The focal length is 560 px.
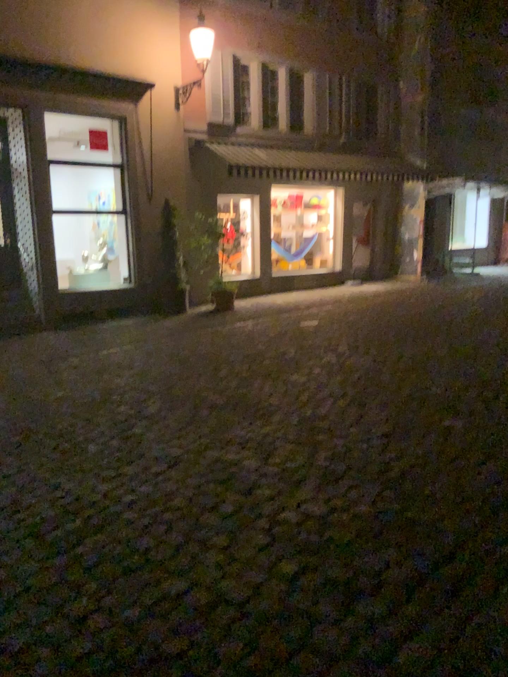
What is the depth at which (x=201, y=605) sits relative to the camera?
233cm

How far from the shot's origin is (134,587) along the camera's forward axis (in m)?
2.49

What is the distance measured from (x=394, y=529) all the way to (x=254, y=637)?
999 mm

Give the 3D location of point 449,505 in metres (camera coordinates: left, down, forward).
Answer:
(-1.05, 0.93, 2.99)

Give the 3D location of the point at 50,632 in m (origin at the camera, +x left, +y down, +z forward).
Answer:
(0.80, 1.19, 2.21)

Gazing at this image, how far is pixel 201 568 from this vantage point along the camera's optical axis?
8.52ft

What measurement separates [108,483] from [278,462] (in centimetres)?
111

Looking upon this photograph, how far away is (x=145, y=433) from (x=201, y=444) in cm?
56

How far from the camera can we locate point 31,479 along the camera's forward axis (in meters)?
3.78

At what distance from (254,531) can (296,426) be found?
1.63 metres

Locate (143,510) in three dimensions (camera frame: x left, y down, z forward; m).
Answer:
(0.63, 1.03, 3.21)

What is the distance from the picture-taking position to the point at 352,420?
14.7 ft

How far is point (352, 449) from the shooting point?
12.7 ft

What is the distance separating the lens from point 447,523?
278cm

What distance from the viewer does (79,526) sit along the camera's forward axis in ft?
10.1

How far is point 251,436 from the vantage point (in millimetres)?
4289
